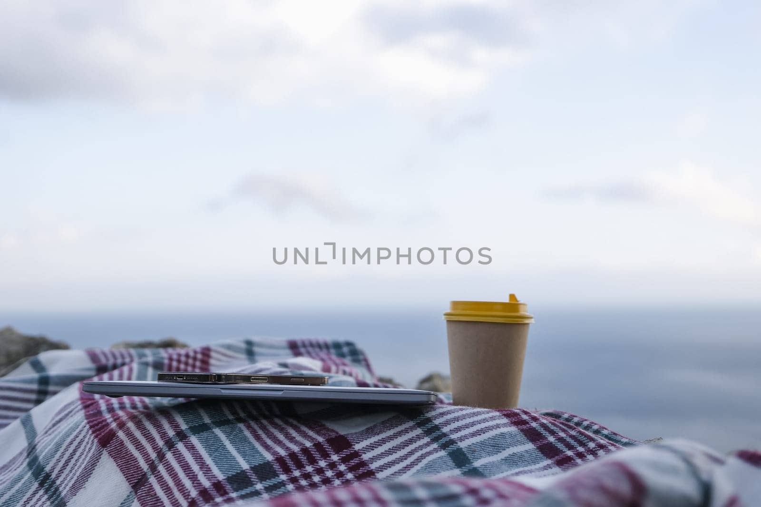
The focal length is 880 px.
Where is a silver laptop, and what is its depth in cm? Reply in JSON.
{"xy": [262, 393], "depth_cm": 78.7}
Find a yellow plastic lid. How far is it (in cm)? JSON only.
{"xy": [489, 311], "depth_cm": 87.3}
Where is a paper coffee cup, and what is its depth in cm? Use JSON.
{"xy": [486, 352], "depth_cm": 87.7}
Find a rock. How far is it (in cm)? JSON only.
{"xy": [152, 344], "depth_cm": 146.6}
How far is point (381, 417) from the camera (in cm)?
81.0
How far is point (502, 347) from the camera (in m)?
0.88
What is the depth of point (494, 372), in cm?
88.2
